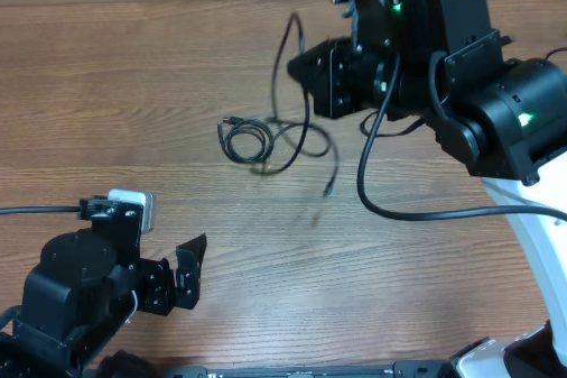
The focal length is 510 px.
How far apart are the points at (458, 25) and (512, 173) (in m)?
0.11
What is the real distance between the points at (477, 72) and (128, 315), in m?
0.38
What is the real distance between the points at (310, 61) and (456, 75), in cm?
17.7
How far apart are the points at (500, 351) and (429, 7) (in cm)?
38.7
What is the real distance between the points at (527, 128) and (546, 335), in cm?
22.5
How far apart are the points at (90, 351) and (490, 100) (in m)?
0.38
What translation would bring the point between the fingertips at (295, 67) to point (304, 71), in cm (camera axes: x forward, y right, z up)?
-0.7, 0.9, -0.5
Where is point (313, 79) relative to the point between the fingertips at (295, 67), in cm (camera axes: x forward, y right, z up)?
-1.9, 1.8, -1.6
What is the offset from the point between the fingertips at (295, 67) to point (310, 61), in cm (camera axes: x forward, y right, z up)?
-4.0, 1.4, -0.2
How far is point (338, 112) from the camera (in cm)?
47.9
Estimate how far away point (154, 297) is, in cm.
52.0
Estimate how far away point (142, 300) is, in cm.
51.5
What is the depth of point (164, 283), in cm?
50.8
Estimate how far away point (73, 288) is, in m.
0.38
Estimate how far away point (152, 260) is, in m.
0.50
